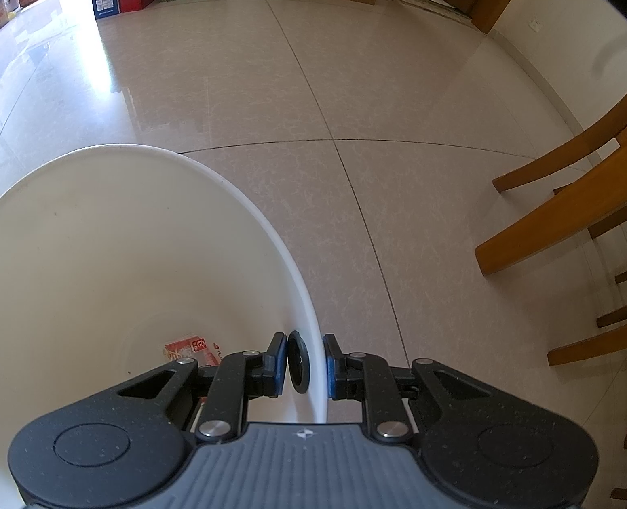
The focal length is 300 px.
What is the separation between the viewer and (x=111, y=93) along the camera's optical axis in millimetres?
461

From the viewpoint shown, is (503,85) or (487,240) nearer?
(487,240)

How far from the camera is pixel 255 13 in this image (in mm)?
689

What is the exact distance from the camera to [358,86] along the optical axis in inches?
23.74

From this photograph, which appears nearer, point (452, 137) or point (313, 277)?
point (313, 277)

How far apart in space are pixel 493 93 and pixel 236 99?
2.916 ft

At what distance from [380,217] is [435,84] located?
0.548 m

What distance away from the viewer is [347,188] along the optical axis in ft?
1.556

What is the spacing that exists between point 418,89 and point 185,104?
0.561 meters

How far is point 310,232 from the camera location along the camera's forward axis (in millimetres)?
429

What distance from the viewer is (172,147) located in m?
0.438

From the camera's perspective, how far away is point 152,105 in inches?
18.31

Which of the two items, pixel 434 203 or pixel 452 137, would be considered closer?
pixel 434 203

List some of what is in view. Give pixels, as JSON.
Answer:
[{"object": "white bin", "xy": [250, 205]}, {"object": "red wrapper", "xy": [189, 348]}]

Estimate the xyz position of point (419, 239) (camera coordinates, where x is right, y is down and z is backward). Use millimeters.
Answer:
(173, -26, -469)

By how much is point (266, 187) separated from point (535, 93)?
1.514 meters

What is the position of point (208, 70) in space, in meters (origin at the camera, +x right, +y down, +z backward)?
(-0.221, -0.400, -0.532)

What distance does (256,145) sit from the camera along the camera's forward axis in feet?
1.543
